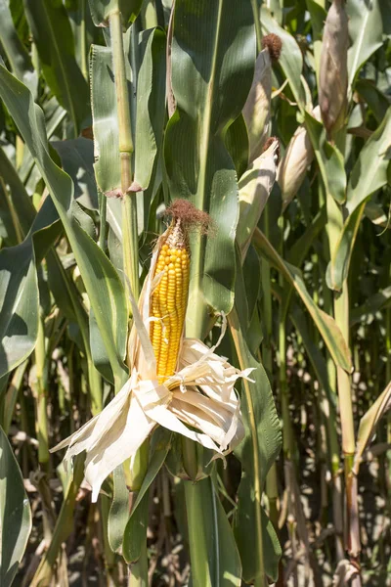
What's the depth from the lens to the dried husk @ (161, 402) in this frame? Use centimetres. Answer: 93.2 cm, roughly.
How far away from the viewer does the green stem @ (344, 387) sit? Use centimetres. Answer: 139.3 cm or so.
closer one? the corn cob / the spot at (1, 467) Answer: The corn cob, by the look of it.
